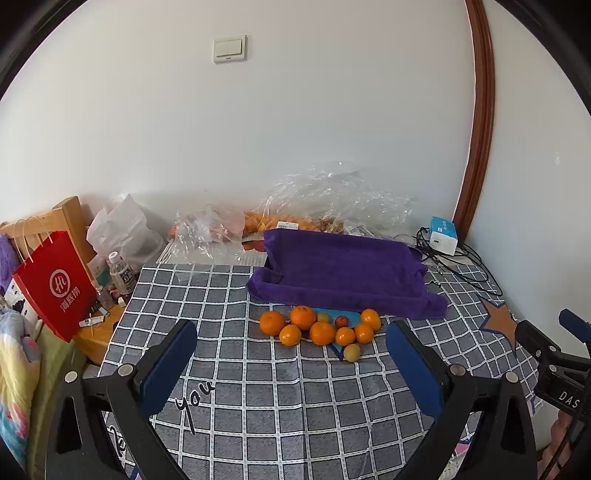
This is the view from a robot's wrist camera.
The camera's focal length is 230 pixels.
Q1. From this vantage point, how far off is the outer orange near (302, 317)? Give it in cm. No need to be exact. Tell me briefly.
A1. Approximately 35 cm.

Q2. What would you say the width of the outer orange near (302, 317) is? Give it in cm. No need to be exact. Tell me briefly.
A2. Maybe 4 cm.

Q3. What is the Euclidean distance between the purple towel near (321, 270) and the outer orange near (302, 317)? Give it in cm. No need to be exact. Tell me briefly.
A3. Around 16 cm.

